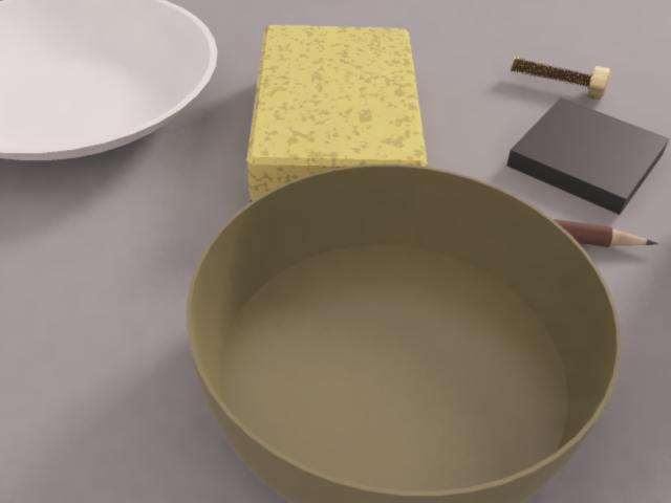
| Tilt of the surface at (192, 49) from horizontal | 45 deg |
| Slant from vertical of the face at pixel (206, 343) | 12 deg |
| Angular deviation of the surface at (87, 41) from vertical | 61 deg |
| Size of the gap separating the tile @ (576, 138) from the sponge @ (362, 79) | 4.1 cm |
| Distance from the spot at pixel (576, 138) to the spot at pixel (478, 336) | 12.4 cm |
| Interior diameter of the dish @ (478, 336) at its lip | 12.1 cm |
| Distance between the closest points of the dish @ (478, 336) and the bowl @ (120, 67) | 7.7 cm |
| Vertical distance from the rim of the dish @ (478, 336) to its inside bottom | 3.3 cm |
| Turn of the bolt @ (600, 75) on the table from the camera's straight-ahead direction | 70 deg |
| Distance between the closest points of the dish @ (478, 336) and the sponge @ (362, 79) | 1.6 cm |
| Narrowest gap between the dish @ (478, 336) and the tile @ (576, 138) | 6.5 cm |
